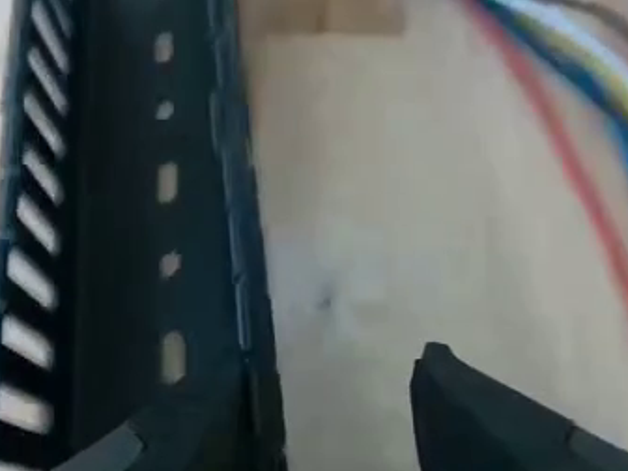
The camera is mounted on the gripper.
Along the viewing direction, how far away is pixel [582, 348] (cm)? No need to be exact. about 15 cm
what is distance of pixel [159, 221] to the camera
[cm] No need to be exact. about 16 cm
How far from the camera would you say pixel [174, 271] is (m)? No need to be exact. about 0.15 m
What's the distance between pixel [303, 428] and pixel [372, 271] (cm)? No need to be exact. about 4 cm
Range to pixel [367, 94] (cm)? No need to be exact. about 18 cm
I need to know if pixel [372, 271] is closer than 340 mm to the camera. yes
